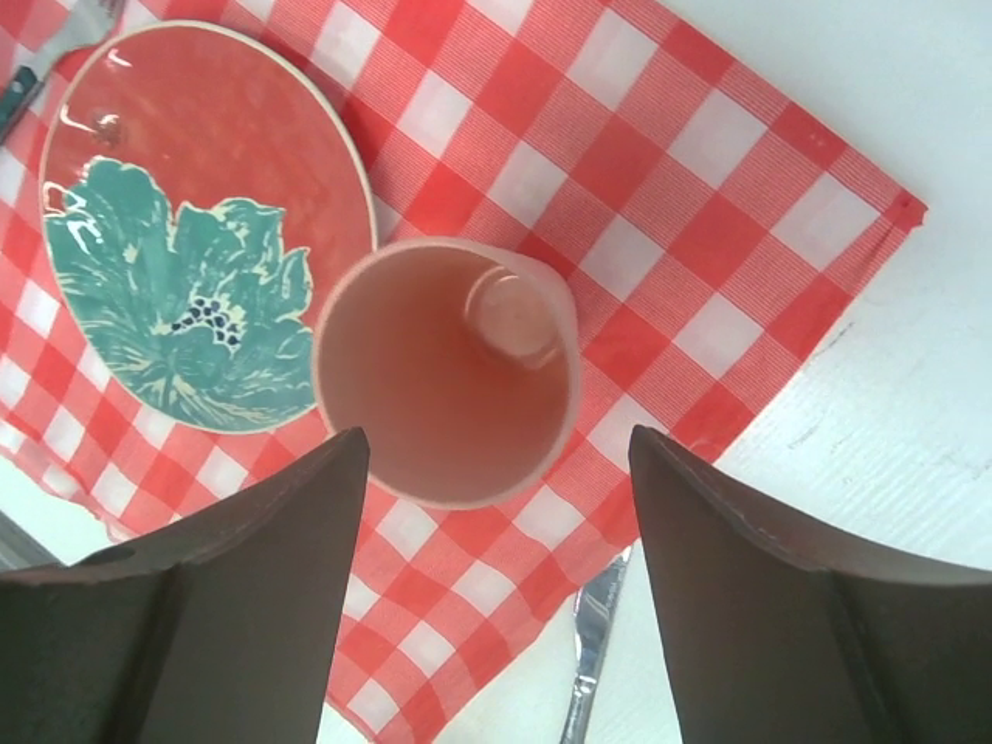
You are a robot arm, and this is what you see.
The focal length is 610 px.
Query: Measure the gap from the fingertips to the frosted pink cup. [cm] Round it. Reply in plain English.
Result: The gap is 14 centimetres.
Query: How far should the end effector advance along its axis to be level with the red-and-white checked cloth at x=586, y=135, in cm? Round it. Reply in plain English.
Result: About 18 centimetres, forward only.
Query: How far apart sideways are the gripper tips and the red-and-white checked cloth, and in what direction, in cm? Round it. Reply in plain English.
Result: Close to 4 centimetres right.
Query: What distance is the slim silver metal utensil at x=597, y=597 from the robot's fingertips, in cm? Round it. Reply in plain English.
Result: 22 centimetres in a straight line.
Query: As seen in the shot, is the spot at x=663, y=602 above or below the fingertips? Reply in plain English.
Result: In the shot, the spot at x=663, y=602 is below the fingertips.
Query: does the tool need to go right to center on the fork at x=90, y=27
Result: No
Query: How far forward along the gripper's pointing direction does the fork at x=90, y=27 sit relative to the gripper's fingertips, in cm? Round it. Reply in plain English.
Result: Approx. 28 centimetres.
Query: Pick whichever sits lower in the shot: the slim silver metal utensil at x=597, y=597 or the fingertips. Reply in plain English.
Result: The slim silver metal utensil at x=597, y=597 is lower in the shot.
